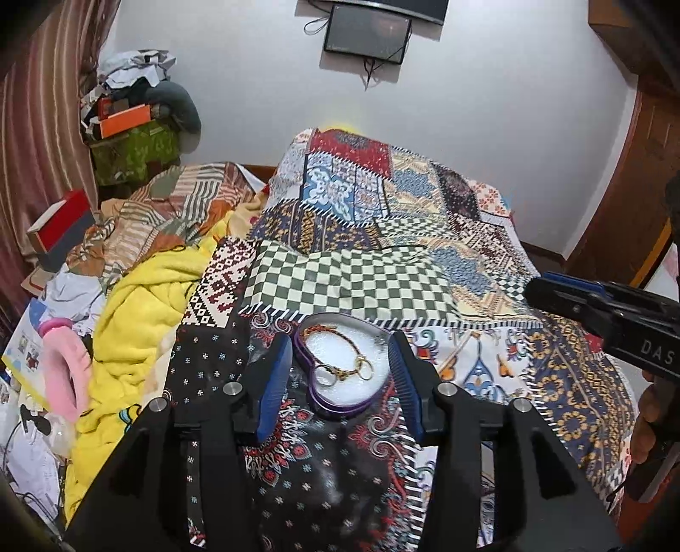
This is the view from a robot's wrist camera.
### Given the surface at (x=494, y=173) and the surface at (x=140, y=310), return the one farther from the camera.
The surface at (x=494, y=173) is further.

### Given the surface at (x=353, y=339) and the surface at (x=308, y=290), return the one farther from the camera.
The surface at (x=308, y=290) is further.

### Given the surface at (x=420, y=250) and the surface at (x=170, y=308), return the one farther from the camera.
The surface at (x=420, y=250) is further.

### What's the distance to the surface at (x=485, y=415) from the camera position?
The depth is 6.5 cm.

